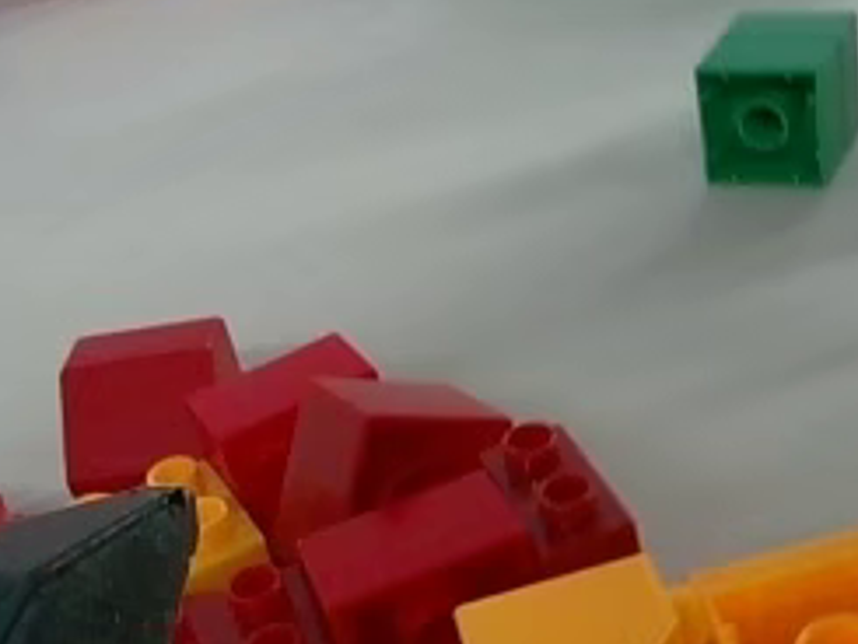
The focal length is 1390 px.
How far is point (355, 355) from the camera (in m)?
0.261
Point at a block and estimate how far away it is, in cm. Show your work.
Pixel: (782, 96)
Opposite edges: (777, 12), (777, 183)
Apparent size = 183 − 12 = 171 px
Real size ≈ 4.5 cm
Depth = focal length × real size / apparent size = 1390 × 4.5 / 171 = 36.6 cm
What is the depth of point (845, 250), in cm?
32.0
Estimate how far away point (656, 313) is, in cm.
31.2
